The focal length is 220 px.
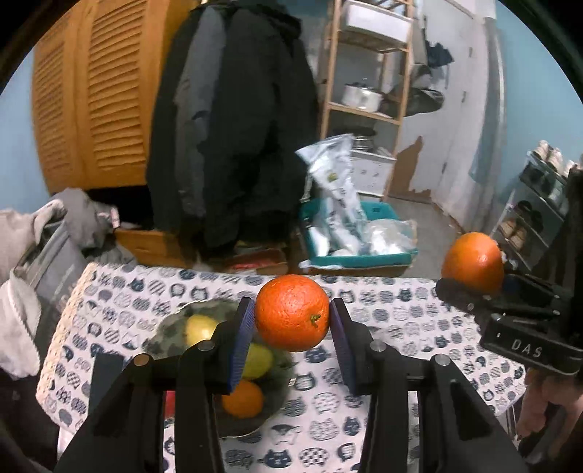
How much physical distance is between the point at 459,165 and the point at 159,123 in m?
2.016

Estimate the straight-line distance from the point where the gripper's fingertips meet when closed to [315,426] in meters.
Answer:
0.263

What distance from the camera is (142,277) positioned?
418 millimetres

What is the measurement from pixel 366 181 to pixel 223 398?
80.1cm

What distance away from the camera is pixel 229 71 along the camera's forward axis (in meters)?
0.395

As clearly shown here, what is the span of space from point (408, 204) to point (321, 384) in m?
1.788

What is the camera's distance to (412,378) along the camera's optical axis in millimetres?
61

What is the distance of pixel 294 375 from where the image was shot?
0.320m

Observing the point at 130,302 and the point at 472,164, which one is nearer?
the point at 130,302

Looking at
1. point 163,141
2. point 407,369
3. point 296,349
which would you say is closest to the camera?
point 407,369

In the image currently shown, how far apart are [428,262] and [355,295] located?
3.245 ft

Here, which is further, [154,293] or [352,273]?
[352,273]

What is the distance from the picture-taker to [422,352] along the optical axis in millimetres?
372

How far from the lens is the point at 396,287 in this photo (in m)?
0.475

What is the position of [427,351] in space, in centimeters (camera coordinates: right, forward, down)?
(29.3, 37.3, 22.7)

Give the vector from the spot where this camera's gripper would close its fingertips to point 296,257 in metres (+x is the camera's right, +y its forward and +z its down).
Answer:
(0.020, 0.597, 0.002)

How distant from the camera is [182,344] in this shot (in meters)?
0.351

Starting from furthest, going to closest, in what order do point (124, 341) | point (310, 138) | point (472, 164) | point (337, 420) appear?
1. point (472, 164)
2. point (310, 138)
3. point (124, 341)
4. point (337, 420)

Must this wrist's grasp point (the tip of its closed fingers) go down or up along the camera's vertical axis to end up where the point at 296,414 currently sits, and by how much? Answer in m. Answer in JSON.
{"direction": "down", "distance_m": 0.222}

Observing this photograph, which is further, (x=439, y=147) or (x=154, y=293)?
(x=439, y=147)

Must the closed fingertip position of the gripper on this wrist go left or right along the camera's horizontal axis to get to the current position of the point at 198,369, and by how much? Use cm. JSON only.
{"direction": "left", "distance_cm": 3.1}

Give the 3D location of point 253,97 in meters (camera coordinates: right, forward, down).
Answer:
(-0.086, 0.444, -0.353)

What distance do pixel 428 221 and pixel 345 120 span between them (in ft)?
3.657

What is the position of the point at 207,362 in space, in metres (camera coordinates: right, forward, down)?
(-0.030, 0.068, 0.042)

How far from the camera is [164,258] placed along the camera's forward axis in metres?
0.828

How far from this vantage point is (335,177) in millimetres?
553

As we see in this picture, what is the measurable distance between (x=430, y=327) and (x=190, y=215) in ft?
2.310
